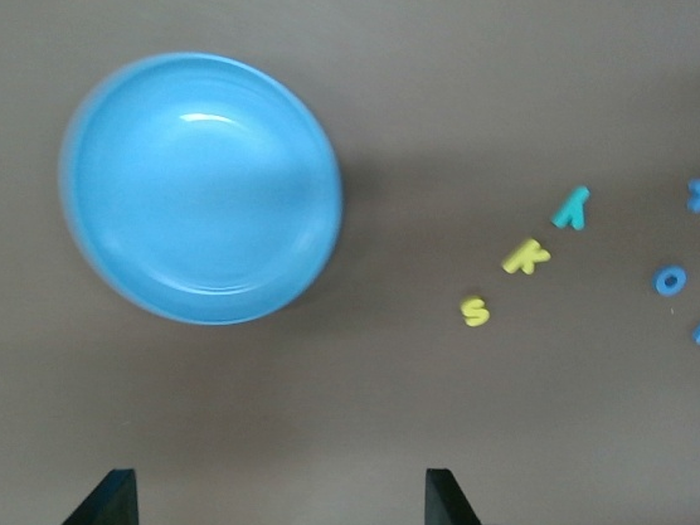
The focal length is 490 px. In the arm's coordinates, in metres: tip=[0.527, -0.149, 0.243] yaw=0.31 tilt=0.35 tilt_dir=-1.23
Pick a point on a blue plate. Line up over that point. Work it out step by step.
Blue plate: at (202, 179)
Spot straight below the gripper: (295, 245)
Gap right in the image ≈ -0.069 m
Gap up in the image ≈ 0.051 m
Image right, in the arm's axes = (cos(yaw), sin(yaw)) = (cos(0.31), sin(0.31)) = (0.952, 0.305)
Image up, in the arm's axes = (-sin(yaw), cos(yaw)) = (-0.305, 0.952)
Move = gap right × image right + gap up × image up = -0.069 × (0.952, 0.305) + 0.051 × (-0.305, 0.952) = (-0.081, 0.028) m
Goal = tip + move = (0.527, -0.149) + (-0.081, 0.028) = (0.446, -0.121) m
Distance to move = √((-0.081)² + 0.028²) = 0.086 m
Already lined up (within 0.02 m)? 0.086 ≥ 0.02, so no
